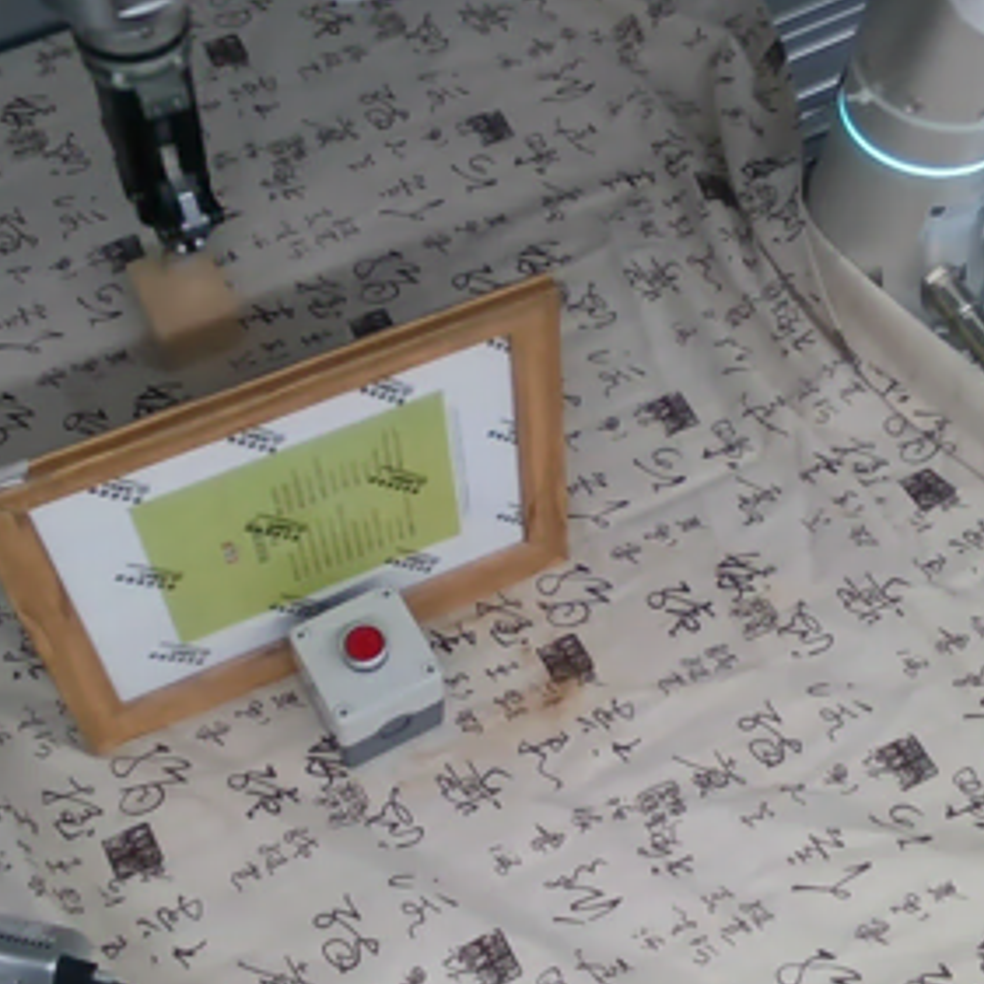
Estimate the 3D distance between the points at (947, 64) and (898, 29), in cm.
3.8
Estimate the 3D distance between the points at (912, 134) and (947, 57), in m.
0.070
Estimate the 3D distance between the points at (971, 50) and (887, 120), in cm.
8.5
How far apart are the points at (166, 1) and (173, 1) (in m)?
0.005
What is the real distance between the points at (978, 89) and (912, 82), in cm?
4.1
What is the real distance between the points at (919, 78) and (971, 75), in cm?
3.2
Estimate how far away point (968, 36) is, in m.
0.976
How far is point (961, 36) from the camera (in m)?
0.977
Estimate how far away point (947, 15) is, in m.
0.968
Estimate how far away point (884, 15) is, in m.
1.012
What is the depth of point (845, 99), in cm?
109.3
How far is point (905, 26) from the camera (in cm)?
99.7
